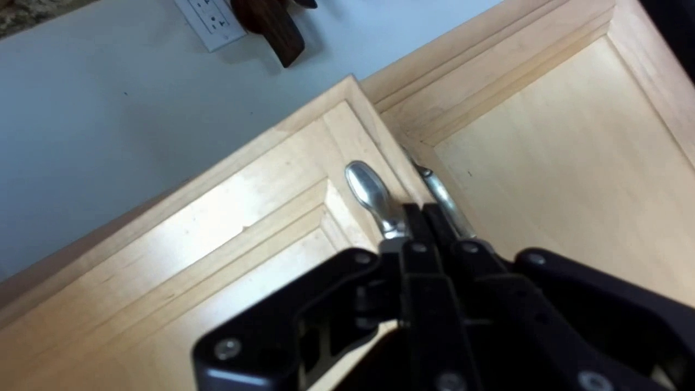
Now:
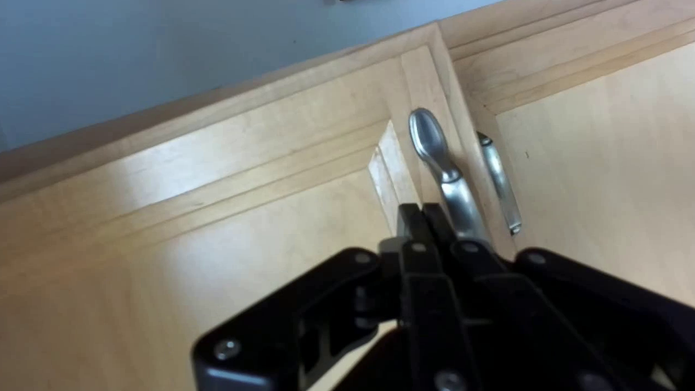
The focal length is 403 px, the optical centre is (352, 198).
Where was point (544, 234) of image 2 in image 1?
[503, 239]
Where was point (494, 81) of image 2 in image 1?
[424, 119]
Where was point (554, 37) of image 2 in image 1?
[465, 71]
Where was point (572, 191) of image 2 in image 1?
[518, 195]
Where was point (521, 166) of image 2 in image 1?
[467, 184]
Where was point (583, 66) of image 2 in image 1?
[497, 89]
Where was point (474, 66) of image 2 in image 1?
[404, 110]
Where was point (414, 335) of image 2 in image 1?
on the gripper
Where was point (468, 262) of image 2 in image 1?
on the gripper
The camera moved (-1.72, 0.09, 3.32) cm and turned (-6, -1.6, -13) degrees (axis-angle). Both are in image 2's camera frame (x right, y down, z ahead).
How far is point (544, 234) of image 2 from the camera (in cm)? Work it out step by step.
Same point in image 1: (503, 239)
Lens distortion: small
With the camera's turn undone = (503, 239) rotated by (6, 1.6, 13) degrees = (506, 231)
Disparity in x = 506 - 544 = -38 px
Pixels from centre = 506 - 352 = 154 px
Depth = (focal length * move right - pixels from centre * move ahead) / disparity = (403 * (-1.72) - 154 * 3.32) / (-38) = (-693.16 - 511.28) / (-38) = -1204.44 / (-38) = 31.7 cm
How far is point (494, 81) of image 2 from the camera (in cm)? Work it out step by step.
Same point in image 1: (424, 119)
Lens distortion: small
With the camera's turn undone = (424, 119) rotated by (6, 1.6, 13) degrees = (459, 94)
Disparity in x = 459 - 494 = -35 px
Pixels from centre = 459 - 352 = 107 px
Depth = (focal length * move right - pixels from centre * move ahead) / disparity = (403 * (-1.72) - 107 * 3.32) / (-35) = (-693.16 - 355.24) / (-35) = -1048.4 / (-35) = 30.0 cm
